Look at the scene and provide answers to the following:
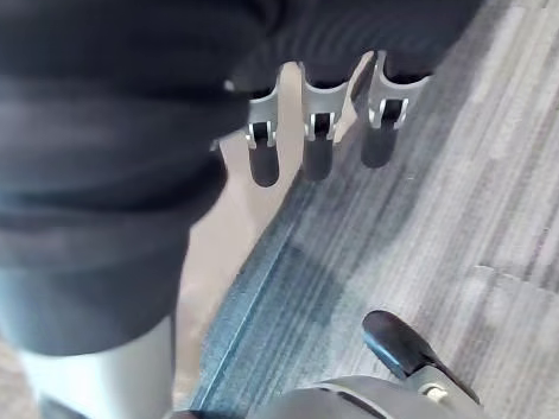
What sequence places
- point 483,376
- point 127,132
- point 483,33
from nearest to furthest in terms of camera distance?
point 127,132 < point 483,376 < point 483,33

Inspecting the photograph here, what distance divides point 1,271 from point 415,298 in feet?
1.89

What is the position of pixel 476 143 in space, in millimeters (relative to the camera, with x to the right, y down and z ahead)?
(302, -101, 614)

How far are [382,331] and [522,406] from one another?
180 mm

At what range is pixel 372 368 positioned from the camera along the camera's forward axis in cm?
55.7

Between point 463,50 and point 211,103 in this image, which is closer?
point 211,103

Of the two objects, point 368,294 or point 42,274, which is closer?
point 42,274

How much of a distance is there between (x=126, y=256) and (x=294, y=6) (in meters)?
0.05

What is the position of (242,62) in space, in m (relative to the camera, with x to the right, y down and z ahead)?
(-0.007, -0.026, 0.067)

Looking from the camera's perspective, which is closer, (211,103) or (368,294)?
(211,103)

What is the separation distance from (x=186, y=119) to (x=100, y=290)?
37 millimetres

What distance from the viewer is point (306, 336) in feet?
1.98

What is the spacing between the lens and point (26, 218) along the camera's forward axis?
5.8 cm

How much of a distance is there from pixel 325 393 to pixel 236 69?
181mm

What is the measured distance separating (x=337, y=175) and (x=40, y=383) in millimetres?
620

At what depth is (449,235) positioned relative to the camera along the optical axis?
581 mm

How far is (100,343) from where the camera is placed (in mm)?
79

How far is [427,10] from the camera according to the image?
0.08 m

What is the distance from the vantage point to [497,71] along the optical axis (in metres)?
0.65

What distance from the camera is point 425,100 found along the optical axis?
67.1cm

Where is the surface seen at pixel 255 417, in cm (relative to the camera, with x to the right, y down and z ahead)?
(-1.2, 10.1, 17.9)

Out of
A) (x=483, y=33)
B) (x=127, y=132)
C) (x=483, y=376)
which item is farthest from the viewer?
(x=483, y=33)

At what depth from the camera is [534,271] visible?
1.739 feet
